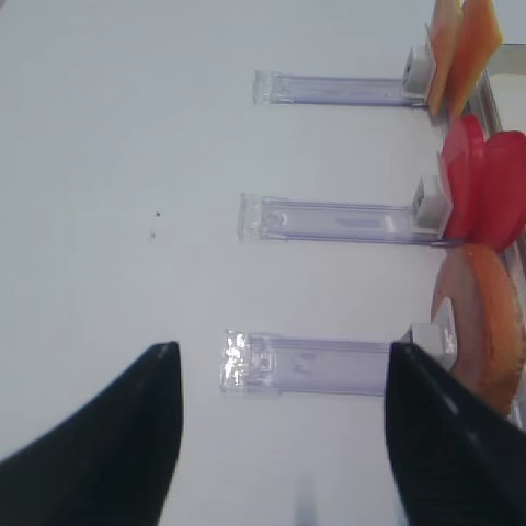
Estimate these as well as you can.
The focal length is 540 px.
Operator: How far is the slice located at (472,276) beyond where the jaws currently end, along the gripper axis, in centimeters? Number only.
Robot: 13.3
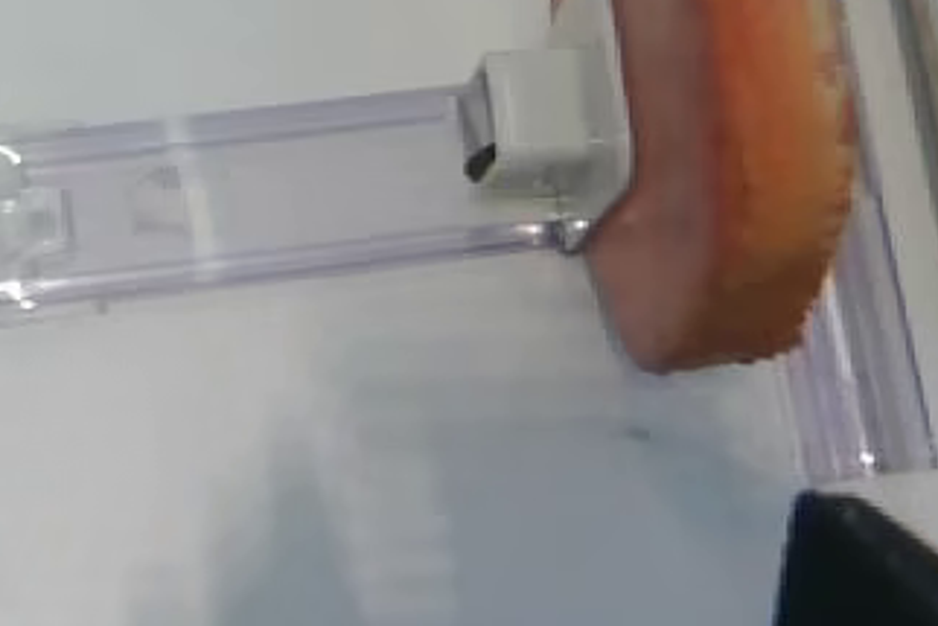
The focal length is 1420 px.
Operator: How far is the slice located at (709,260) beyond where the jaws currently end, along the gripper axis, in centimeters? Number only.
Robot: 7.4
